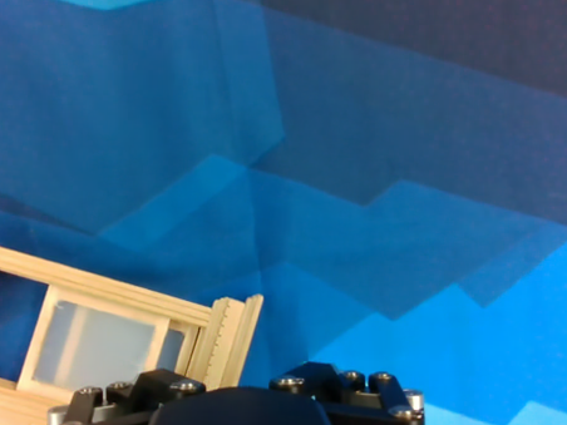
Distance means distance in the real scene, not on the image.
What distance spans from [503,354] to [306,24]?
0.19 m

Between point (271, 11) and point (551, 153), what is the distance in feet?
0.53

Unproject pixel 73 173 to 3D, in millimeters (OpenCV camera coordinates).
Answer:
(-104, -19, 275)

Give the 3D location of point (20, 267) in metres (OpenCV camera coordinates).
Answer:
(-0.124, 0.026, 0.260)

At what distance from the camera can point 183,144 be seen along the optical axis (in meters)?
0.28

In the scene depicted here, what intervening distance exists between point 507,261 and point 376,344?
7.9cm

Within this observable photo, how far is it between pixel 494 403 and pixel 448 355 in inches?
1.30

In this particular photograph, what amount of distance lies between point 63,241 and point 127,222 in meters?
0.03

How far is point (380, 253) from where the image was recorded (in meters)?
0.29

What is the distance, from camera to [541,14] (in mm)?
305

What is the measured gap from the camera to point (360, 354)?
0.28 metres

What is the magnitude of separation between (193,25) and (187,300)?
0.14m

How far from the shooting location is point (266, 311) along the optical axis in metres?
0.28

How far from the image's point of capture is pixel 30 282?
0.883ft

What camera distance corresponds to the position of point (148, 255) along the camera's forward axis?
27.6 cm

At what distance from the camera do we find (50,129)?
0.28 metres

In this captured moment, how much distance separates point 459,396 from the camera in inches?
11.38

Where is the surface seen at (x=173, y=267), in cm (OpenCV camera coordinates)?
(-5.4, 2.7, 27.7)

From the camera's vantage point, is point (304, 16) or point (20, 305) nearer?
point (20, 305)
